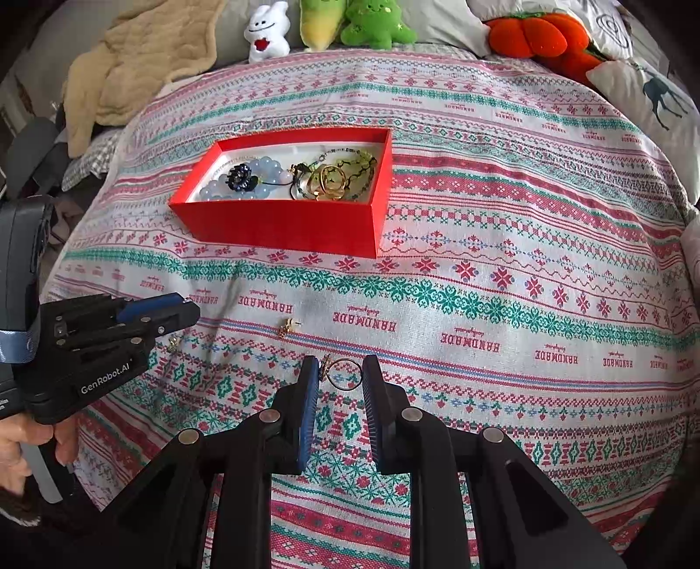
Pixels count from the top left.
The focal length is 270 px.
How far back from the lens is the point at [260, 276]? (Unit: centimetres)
19.3 centimetres

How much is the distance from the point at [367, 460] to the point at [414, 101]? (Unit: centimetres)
39.8 centimetres

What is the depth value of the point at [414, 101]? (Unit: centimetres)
28.6 centimetres

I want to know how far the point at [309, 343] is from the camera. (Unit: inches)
7.1 inches

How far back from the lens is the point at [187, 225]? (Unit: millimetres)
220 millimetres

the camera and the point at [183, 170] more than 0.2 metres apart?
yes

